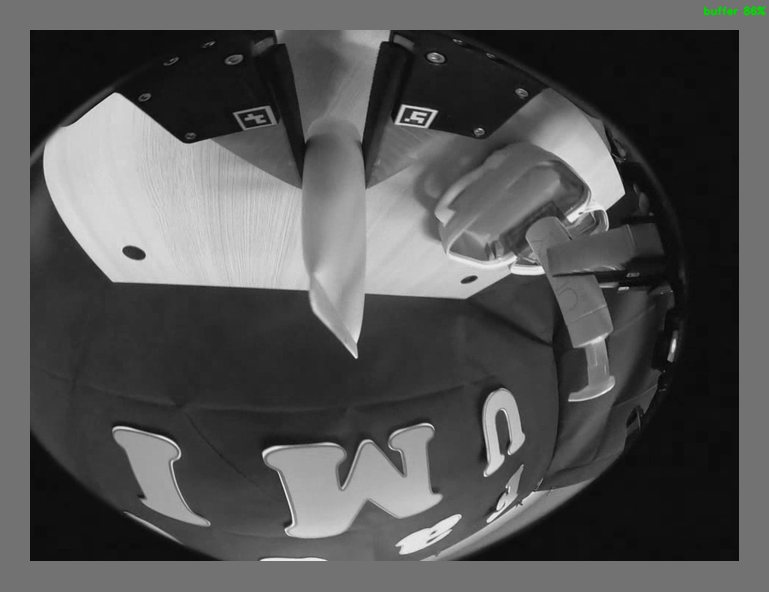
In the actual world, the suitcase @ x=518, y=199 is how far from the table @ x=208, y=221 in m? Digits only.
0.507

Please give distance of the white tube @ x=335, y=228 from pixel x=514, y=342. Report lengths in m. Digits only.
0.846

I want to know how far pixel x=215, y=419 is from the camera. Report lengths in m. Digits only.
0.259

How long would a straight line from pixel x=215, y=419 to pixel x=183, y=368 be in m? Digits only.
0.115

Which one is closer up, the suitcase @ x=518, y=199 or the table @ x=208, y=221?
table

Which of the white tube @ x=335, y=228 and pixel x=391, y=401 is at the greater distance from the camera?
pixel x=391, y=401

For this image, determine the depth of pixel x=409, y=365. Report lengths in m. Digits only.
0.507

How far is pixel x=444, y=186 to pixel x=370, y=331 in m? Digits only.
0.368

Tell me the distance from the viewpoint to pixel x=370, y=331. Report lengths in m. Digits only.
0.523

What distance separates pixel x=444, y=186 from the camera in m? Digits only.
0.306

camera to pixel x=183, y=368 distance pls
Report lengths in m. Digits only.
0.277

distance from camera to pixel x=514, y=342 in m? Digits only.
0.743

